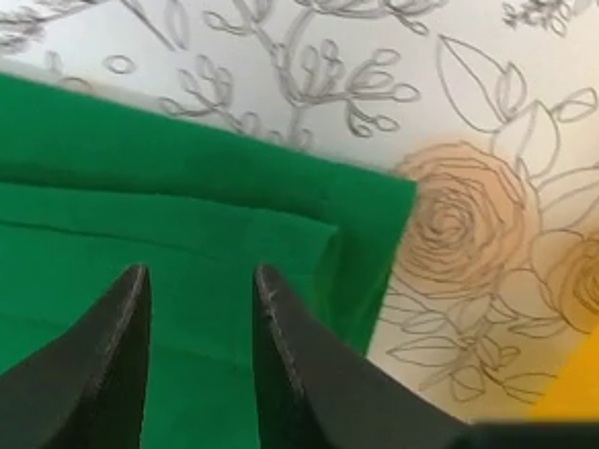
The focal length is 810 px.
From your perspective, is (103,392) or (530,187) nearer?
(103,392)

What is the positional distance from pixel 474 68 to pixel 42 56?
0.10 meters

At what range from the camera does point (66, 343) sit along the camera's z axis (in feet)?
0.33

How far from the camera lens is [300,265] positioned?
19.0 cm

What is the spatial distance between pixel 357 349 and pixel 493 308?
0.04m

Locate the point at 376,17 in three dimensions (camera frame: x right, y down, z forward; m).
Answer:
(0.018, -0.048, 0.189)

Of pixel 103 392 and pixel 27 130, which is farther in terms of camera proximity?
pixel 27 130

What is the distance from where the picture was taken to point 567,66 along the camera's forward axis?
19.3 centimetres

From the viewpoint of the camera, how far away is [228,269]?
0.628ft

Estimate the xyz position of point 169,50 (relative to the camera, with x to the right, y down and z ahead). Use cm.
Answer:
(-3.1, -4.2, 18.9)

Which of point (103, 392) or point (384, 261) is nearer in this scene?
point (103, 392)

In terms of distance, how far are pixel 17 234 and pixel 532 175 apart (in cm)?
12.5

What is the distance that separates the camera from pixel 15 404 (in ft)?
0.27

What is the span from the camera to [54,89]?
0.19 meters

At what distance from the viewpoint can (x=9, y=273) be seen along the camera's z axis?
19.3 cm

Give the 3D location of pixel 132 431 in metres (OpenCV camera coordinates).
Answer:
(-0.024, 0.029, 0.114)

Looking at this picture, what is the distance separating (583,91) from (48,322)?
0.463ft

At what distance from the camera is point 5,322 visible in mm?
201

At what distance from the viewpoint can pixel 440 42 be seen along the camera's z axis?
0.625 feet

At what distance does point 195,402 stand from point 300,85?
0.08 meters
